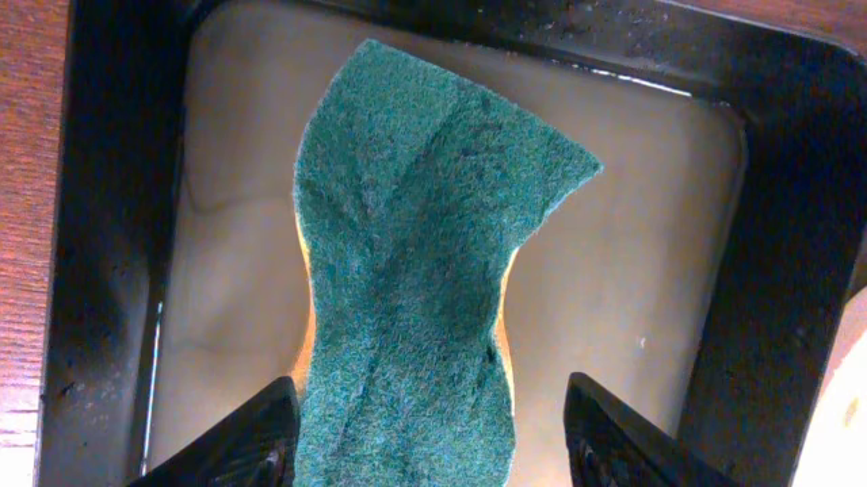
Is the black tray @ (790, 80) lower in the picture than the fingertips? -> No.
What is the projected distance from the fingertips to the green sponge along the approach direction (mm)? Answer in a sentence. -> Ignoring sideways offset, the green sponge is ahead of the fingertips along the approach axis by 32 millimeters.
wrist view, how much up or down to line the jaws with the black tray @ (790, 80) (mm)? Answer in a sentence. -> In the end effector frame, the vertical misalignment between the approach axis and the black tray is 60 millimeters up.
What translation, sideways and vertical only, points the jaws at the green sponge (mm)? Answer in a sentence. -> To aim the arm at the green sponge, jog it 2 millimeters to the right and 41 millimeters up.
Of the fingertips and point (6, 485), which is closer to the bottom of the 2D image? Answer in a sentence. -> Point (6, 485) is closer to the bottom edge than the fingertips.
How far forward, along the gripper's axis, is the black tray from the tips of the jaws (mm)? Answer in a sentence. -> For the fingertips to be even with the black tray, the arm must advance 57 millimeters.
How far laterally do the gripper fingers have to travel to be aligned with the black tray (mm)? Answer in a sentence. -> With respect to the gripper tips, the lateral displacement of the black tray is 99 millimeters to the right.
